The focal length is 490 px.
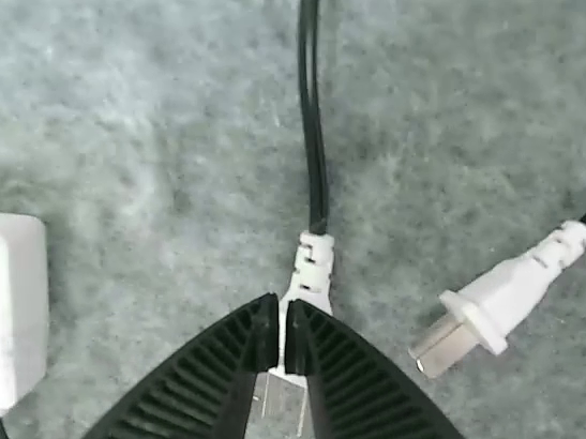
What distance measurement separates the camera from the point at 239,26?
117mm

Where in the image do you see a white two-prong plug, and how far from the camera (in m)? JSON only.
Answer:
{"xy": [312, 257], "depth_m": 0.131}

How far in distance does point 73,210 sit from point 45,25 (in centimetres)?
4.6

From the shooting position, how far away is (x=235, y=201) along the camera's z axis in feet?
0.421

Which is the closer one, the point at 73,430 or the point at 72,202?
the point at 72,202

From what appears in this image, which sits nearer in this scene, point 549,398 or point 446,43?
point 446,43

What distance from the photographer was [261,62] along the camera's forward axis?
0.389 ft

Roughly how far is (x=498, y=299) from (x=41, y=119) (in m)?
0.121

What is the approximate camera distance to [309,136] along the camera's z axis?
0.122m

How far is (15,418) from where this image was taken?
0.496ft

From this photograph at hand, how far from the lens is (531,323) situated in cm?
13.3

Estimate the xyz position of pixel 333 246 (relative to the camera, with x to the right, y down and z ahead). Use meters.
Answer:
(0.011, 0.007, 0.130)

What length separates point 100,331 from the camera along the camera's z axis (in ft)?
0.463

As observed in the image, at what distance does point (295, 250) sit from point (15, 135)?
78 mm

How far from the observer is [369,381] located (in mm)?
96

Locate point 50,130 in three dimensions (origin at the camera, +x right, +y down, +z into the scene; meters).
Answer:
(-0.062, -0.023, 0.126)

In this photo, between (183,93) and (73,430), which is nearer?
(183,93)
